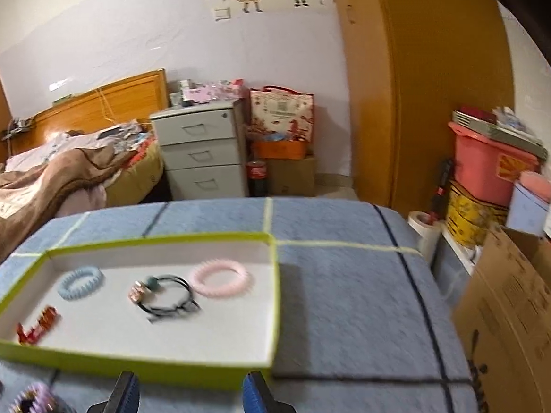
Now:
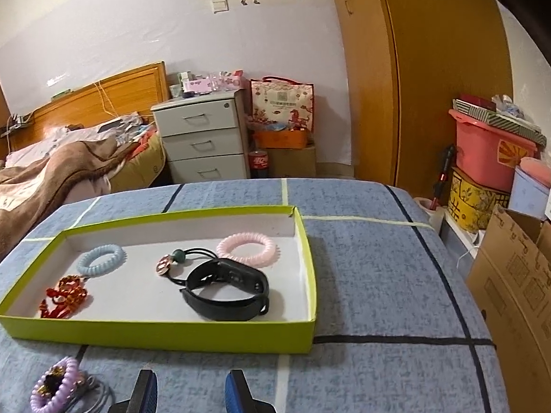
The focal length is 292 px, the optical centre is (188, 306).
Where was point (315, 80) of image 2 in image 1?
[315, 90]
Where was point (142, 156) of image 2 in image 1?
[139, 165]
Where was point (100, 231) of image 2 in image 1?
[82, 253]
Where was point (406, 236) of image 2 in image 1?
[391, 264]
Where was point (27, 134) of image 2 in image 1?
[28, 138]
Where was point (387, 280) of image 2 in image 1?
[363, 314]
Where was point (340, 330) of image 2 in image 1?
[304, 369]
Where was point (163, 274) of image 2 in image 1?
[135, 301]
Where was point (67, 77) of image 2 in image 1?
[70, 82]
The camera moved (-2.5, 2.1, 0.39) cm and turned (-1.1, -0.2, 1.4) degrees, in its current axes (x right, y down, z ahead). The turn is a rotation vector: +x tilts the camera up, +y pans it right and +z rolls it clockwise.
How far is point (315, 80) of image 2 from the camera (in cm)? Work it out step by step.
Match in image 1: (315, 90)
Lens distortion: too large to triangulate
Depth ≈ 113.7 cm
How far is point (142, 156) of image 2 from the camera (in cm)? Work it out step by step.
Match in image 1: (139, 165)
Lens distortion: too large to triangulate
Depth ≈ 116.4 cm
